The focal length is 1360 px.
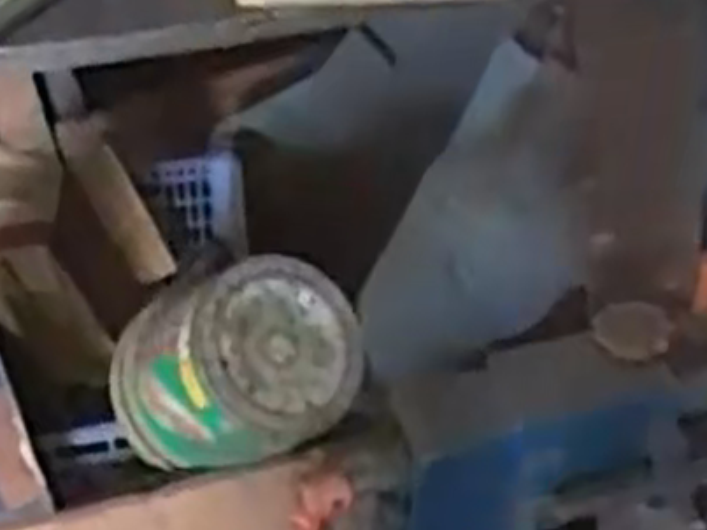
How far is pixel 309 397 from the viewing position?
129.3 cm

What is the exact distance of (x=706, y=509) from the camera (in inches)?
61.72

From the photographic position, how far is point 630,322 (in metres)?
1.166

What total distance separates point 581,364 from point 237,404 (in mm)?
304

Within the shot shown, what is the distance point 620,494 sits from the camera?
3.845ft

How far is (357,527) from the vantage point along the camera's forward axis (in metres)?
1.360

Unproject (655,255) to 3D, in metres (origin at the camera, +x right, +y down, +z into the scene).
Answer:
(0.277, -0.009, 1.253)

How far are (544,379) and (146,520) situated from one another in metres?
0.428

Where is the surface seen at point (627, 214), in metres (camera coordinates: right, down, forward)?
(0.246, -0.045, 1.229)

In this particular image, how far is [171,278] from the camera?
168.4cm

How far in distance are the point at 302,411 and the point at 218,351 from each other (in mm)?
97

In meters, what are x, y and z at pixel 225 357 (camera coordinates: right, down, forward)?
(-0.117, 0.084, 1.239)

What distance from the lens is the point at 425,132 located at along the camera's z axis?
1746mm

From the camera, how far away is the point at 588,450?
1.150 metres

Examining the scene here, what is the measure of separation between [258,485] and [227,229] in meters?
0.481

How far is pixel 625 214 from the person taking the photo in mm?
1226

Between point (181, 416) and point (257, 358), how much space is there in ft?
0.292
